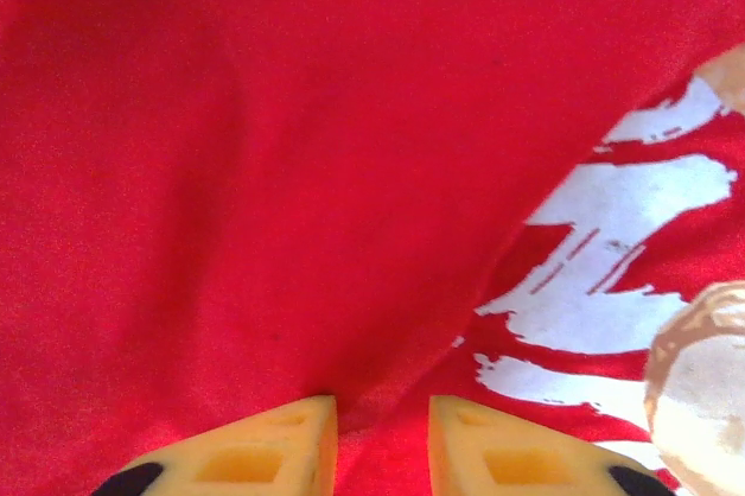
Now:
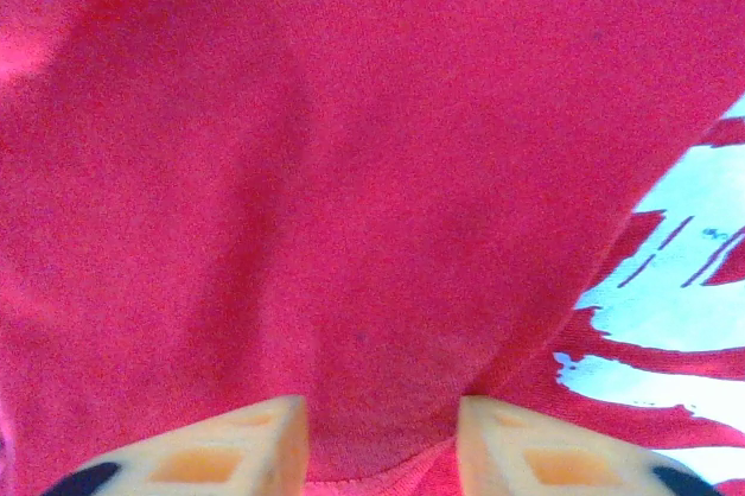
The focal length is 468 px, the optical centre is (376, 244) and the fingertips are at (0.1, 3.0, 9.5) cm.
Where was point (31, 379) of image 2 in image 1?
out of view
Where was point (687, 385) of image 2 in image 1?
[591, 384]
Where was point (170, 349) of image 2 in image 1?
[107, 345]
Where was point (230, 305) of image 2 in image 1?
[167, 303]
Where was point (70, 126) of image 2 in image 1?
[12, 125]
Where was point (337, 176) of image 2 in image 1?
[266, 183]
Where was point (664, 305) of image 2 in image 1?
[571, 311]
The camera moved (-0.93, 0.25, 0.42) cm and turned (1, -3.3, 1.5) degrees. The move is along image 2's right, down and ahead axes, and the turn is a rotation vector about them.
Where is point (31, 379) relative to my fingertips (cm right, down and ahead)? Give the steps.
Same point in image 1: out of view, so can't triangulate
Depth ≈ 12.0 cm
Right of the camera ≈ -9.0 cm
Down from the camera ≈ 3.5 cm
Offset = (right, down, depth) - fingertips = (-9.0, 3.5, 12.0) - (0.1, 3.0, 9.5) = (-9.1, 0.5, 2.5) cm
If I closed now, would that point be between the fingertips? no
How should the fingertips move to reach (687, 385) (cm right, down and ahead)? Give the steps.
Same point in image 1: (591, 384)
Lens distortion: small
With the camera's turn undone = (591, 384) rotated by (-1, 3.3, -1.5) degrees = (630, 391)
Shift in x = 630 - 687 = -57 px
Pixels from centre = 630 - 376 = 254 px
Depth = (focal length × move right - pixels from centre × move ahead) / shift = (468 × (-0.93) - 254 × 0.42) / (-57) = (-435.24 - 106.68) / (-57) = -541.92 / (-57) = 9.5 cm
Right of the camera = (x - centre x) × depth / focal length = (687 - 376) × 9.5 / 468 = 6.3 cm
Down from the camera = (y - centre y) × depth / focal length = (385 - 244) × 9.5 / 468 = 2.9 cm
Offset = (right, down, depth) - fingertips = (6.3, 2.9, 9.5) - (0.1, 3.0, 9.5) = (6.2, -0.1, 0.0) cm
If I closed now, would that point be between the fingertips? no
